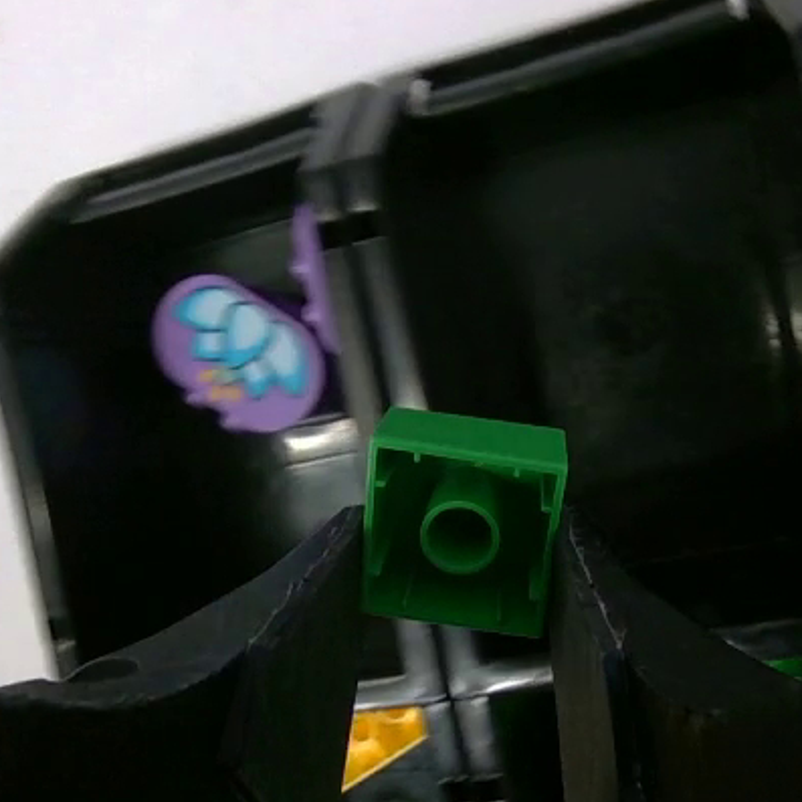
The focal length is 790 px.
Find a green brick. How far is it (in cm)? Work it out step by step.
Pixel: (463, 489)
Opposite edges: (445, 622), (474, 418)
Size in pixels = sqrt((474 - 445)^2 + (622 - 418)^2) = 206 px
Physical size ≈ 3.7 cm
Depth = focal length * physical size / size in pixels = 790 * 3.7 / 206 = 14.2 cm
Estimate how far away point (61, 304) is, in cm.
25.0
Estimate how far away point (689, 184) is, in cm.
25.3
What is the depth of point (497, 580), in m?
0.146
